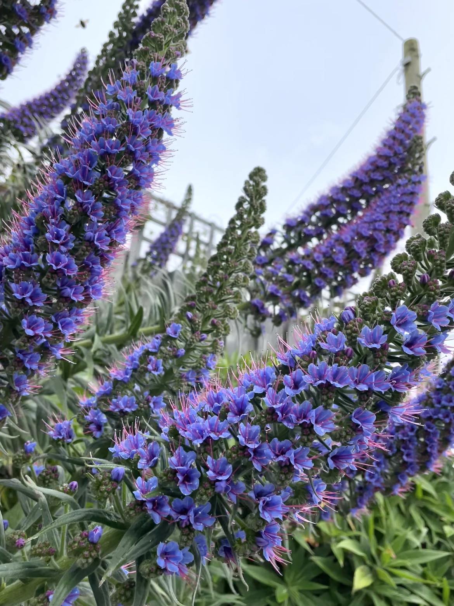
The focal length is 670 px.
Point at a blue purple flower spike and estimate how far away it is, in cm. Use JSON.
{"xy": [353, 230], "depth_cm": 63.6}
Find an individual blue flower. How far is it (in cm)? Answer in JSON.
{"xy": [128, 444], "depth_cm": 31.7}
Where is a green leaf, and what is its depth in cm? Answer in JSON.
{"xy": [86, 518], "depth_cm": 29.5}
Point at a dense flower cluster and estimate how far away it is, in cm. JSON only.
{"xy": [260, 437], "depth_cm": 30.3}
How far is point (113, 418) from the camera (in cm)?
40.2
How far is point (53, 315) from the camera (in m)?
0.361
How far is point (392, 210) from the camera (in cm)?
64.8
